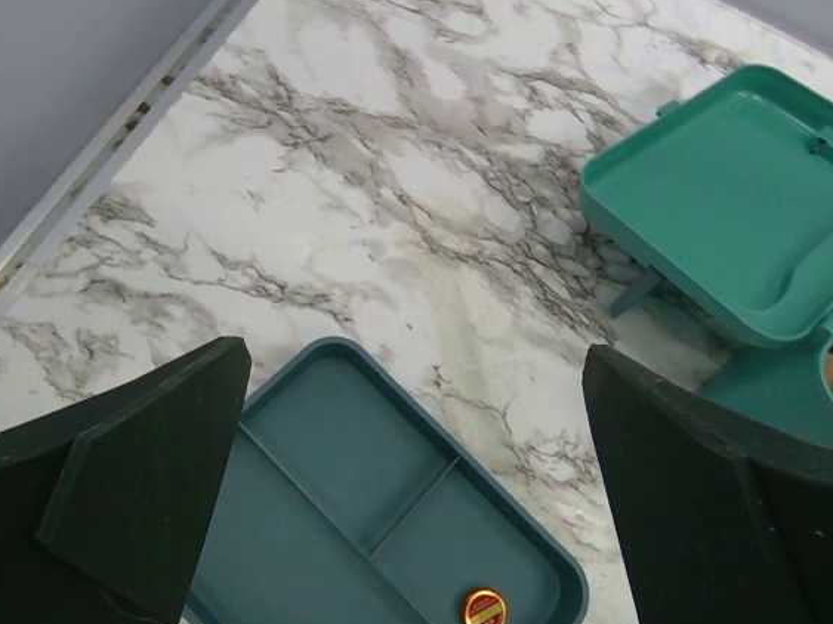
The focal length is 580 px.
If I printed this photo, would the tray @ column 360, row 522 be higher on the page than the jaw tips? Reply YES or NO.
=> NO.
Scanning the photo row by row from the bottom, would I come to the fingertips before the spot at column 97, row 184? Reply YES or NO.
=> YES.
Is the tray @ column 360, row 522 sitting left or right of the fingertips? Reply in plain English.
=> The tray @ column 360, row 522 lies to the gripper's left.
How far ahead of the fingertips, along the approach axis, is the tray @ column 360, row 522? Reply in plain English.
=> Depth-wise, along the approach, the tray @ column 360, row 522 lies in front of the fingers by 2.8 cm.
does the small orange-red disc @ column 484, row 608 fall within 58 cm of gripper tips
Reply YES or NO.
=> YES
